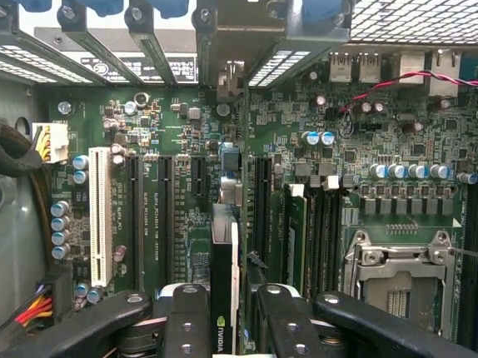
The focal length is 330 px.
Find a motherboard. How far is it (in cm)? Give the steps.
Location: (351, 197)
Endpoints: (52, 180), (466, 213)
Apparent span = √((466 − 52)² + (213 − 180)²) = 415 px
Actual span ≈ 27.4 cm
Depth = focal length × actual span ÷ apparent span = 330 × 27.4 ÷ 415 = 21.8 cm
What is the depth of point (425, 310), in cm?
22.1
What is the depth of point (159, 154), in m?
0.210
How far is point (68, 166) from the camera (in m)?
0.208
